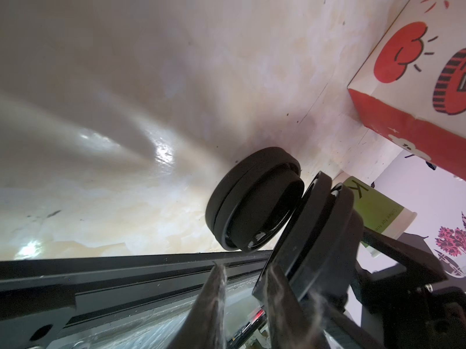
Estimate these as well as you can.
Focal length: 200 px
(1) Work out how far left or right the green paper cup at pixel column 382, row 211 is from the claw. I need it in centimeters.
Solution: 20.2 cm to the right or so.
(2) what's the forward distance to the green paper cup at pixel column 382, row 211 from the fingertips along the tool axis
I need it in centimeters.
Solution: Estimated 16.2 cm.
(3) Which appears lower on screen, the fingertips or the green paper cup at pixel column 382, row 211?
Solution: The fingertips are lower in the shot.
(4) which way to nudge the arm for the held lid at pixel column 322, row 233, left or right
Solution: For the held lid at pixel column 322, row 233, it's right.
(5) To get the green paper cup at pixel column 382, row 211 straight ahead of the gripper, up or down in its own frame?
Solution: Move the gripper down.
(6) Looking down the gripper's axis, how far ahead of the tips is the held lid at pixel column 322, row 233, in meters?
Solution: Something like 0.010 m.
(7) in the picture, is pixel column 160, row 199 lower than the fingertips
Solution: No.
